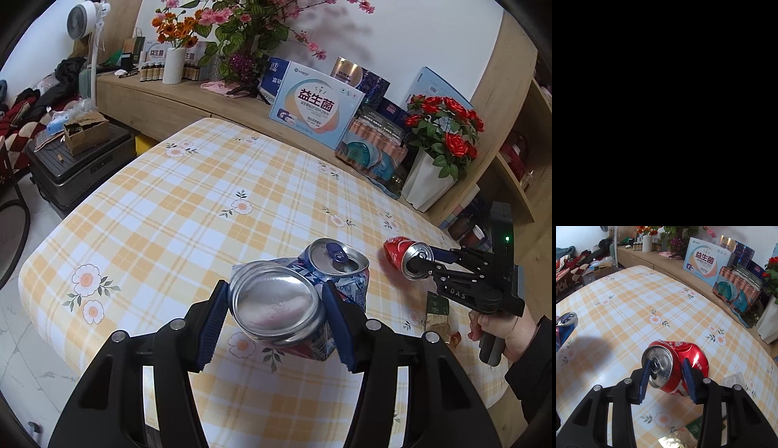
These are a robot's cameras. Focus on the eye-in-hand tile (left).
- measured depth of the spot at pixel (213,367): 16 cm
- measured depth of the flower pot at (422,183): 56 cm
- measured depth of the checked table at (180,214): 26 cm
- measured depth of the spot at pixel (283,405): 15 cm
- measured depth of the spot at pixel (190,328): 7 cm
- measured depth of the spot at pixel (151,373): 13 cm
